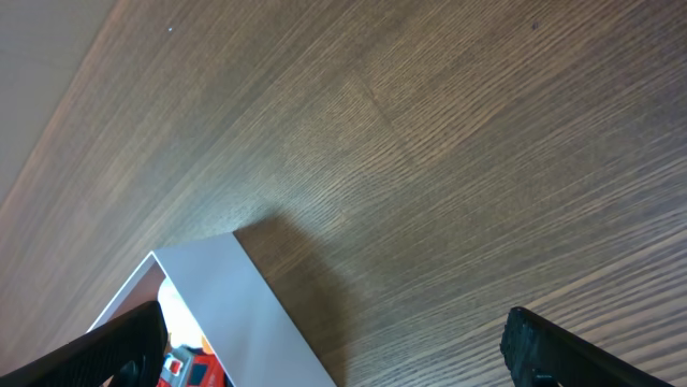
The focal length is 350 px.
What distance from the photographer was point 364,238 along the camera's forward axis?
0.292 m

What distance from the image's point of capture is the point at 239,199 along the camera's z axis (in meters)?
0.349

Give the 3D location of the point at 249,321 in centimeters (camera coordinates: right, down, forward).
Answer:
(-7.6, 10.8, 29.1)

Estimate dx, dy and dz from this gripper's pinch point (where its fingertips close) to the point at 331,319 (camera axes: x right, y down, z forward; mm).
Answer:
(-8, 79, 217)

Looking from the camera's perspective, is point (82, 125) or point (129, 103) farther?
point (82, 125)

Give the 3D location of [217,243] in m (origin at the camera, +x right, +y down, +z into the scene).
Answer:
(-0.117, 0.049, 0.330)

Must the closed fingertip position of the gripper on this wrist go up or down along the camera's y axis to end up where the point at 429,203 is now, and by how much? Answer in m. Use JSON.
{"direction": "up", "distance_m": 0.026}

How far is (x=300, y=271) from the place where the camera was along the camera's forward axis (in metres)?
0.323

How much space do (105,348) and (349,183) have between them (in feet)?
0.771

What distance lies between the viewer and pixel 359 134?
0.948ft

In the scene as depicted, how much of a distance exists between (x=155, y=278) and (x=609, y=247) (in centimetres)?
35.5

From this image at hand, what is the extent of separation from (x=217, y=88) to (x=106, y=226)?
0.254 meters

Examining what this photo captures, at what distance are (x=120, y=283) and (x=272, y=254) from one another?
0.250 metres

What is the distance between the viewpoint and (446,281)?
26.5 cm

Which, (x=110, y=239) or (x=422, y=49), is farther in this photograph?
(x=110, y=239)

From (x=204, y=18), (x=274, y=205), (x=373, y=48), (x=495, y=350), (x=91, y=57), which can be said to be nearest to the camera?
(x=495, y=350)

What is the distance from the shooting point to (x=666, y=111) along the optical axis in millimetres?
203

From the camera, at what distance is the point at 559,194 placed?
0.229 metres

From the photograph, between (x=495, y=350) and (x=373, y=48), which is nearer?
(x=495, y=350)

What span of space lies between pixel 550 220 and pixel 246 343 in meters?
0.241

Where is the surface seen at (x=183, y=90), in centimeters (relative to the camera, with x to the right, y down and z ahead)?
(-17.0, -10.9, 37.4)

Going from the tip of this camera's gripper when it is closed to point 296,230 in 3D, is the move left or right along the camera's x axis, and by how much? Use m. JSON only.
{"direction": "left", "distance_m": 0.040}

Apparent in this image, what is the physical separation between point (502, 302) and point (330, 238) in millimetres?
144

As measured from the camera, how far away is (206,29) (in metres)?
0.355

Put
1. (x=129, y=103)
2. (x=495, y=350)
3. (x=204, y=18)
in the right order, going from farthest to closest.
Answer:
(x=129, y=103), (x=204, y=18), (x=495, y=350)

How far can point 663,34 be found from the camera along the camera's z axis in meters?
0.202

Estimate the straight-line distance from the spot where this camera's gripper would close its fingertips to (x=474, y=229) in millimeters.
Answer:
187
